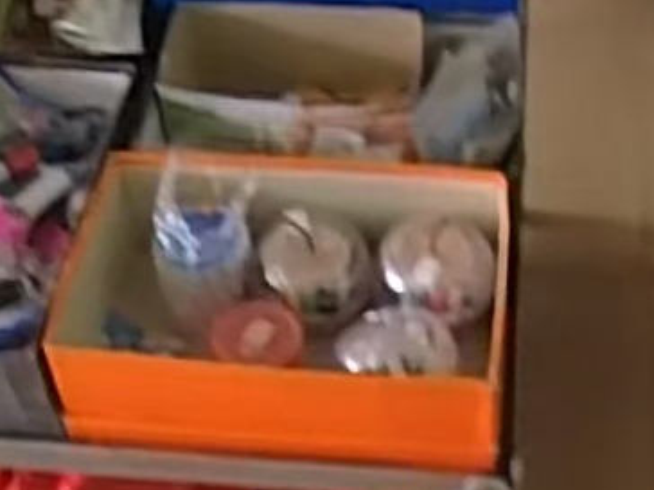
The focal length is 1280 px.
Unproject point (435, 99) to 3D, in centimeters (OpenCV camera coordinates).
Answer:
(9.1, -12.2, 106.8)

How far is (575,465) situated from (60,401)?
43.49 inches

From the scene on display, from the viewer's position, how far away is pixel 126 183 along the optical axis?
3.527 ft

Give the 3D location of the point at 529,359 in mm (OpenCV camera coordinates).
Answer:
(320, 182, 2009)

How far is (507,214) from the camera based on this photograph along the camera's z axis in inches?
38.90

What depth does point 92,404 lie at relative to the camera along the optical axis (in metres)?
0.970

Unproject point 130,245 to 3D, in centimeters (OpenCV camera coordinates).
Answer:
(-16.1, 0.0, 106.0)

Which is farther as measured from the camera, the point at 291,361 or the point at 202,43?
the point at 202,43

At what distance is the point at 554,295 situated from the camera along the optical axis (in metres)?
2.081

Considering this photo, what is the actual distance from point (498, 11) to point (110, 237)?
39.3cm

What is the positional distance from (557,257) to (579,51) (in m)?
0.534

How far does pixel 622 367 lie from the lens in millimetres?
1980

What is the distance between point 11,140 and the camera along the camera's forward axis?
1.134 m

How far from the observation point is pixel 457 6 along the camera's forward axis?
1.140 metres

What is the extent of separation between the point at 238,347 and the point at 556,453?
1052 mm

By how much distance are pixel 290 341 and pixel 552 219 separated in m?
1.253

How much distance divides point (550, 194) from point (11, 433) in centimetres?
133.9

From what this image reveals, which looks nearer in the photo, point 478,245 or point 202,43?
point 478,245

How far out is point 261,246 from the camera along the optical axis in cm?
102.2

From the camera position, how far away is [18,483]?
1494 mm
